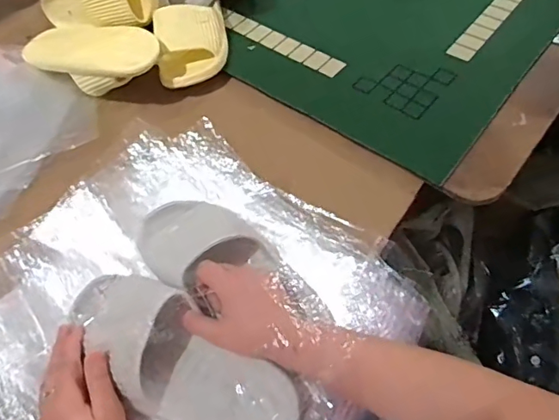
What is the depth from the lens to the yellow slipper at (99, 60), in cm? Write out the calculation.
Opposite edges: (22, 57), (157, 60)
Real span across the view ≈ 20.9 cm
Span in the image = √((157 - 22)² + (60 - 57)²) = 135 px
Focal length ≈ 500 px
Distance = focal length · real span / span in the image = 500 · 20.9 / 135 = 77.4 cm
